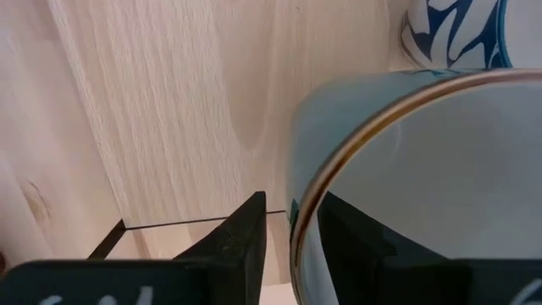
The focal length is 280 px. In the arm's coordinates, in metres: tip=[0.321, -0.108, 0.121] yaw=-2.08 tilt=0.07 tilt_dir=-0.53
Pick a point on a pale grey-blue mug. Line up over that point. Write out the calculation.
Pale grey-blue mug: pixel (423, 178)
Going straight down, the gripper lands at: (294, 201)
Error right in the image ~ 0.062 m
Error up in the image ~ 0.001 m
Image right, in the arm's axes = (cos(yaw), sin(yaw)) = (cos(-2.08), sin(-2.08)) = (-0.487, -0.873)
Image up, in the arm's axes = (-sin(yaw), cos(yaw)) = (0.873, -0.487)
Move = error right * image right + error up * image up = 0.062 * (-0.487, -0.873) + 0.001 * (0.873, -0.487) = (-0.029, -0.055) m
New position = tip + move = (0.321, -0.108) + (-0.029, -0.055) = (0.292, -0.163) m
Length of the move = sqrt((-0.029)**2 + (-0.055)**2) = 0.062 m
Lined up before the move (within 0.02 m)? 0.062 >= 0.02, so no
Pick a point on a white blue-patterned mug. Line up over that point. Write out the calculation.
White blue-patterned mug: pixel (457, 34)
Going straight down, the gripper lands at: (294, 201)
Error right in the image ~ 0.082 m
Error up in the image ~ 0.068 m
Image right, in the arm's axes = (cos(yaw), sin(yaw)) = (cos(-2.08), sin(-2.08)) = (-0.487, -0.873)
Image up, in the arm's axes = (-sin(yaw), cos(yaw)) = (0.873, -0.487)
Move = error right * image right + error up * image up = 0.082 * (-0.487, -0.873) + 0.068 * (0.873, -0.487) = (0.019, -0.105) m
New position = tip + move = (0.321, -0.108) + (0.019, -0.105) = (0.340, -0.213) m
Length of the move = sqrt(0.019**2 + (-0.105)**2) = 0.107 m
Lined up before the move (within 0.02 m)? 0.107 >= 0.02, so no
